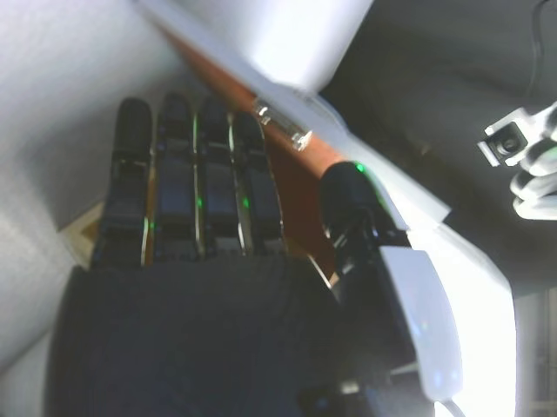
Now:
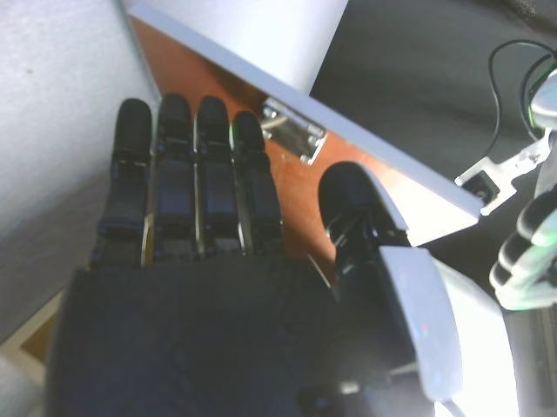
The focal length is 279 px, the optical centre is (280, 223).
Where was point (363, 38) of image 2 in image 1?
out of view
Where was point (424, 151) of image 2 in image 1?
[455, 122]
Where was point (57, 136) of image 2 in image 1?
[135, 31]
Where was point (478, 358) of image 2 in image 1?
[481, 324]
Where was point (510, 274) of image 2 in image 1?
[529, 178]
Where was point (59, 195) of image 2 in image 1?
[126, 92]
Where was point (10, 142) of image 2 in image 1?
[99, 25]
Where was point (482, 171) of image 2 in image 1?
[513, 122]
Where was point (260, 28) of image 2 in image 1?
out of view
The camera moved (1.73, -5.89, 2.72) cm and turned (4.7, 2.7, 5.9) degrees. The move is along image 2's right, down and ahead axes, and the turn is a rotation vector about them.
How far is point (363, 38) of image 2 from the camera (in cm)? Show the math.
Match in image 1: out of view, so can't triangulate
Depth ≈ 64.6 cm
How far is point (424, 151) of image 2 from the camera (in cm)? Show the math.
Match in image 1: (455, 122)
Lens distortion: too large to triangulate
Depth ≈ 70.7 cm
